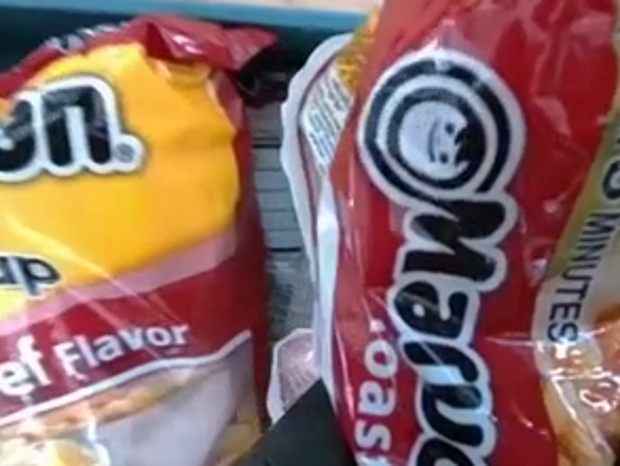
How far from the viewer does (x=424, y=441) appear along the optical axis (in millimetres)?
69

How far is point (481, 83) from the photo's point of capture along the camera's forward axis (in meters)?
0.06

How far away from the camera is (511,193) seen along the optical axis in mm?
63

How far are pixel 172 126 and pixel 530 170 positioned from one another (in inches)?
2.51

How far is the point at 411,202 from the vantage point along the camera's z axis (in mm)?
65

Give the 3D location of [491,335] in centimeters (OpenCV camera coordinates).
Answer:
(1.8, 1.0, 6.7)

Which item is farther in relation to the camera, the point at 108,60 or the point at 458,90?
the point at 108,60

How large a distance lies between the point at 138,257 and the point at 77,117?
0.074 ft

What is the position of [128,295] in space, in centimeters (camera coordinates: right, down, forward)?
(-2.9, 1.0, 11.2)

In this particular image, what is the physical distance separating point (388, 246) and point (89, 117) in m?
0.06

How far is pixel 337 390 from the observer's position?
7.4cm

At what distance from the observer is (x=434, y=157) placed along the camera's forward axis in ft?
0.20

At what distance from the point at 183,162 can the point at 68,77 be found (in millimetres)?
20

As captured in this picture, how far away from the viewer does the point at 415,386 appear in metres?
0.07

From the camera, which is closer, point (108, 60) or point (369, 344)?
point (369, 344)

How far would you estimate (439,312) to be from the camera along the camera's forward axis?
6.7 centimetres

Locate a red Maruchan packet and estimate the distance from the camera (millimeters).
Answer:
(508,255), 65 millimeters
